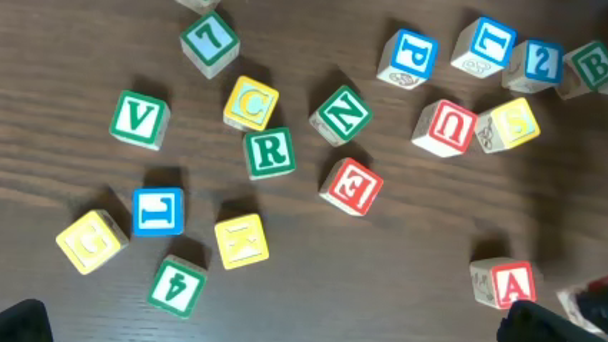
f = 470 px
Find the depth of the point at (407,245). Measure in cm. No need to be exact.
35 cm

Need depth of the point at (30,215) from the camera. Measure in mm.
307 mm

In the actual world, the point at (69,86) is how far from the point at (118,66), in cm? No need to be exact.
4 cm

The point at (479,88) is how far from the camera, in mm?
376 mm

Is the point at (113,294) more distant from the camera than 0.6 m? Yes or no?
no

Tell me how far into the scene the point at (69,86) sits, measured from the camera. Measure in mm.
319 mm

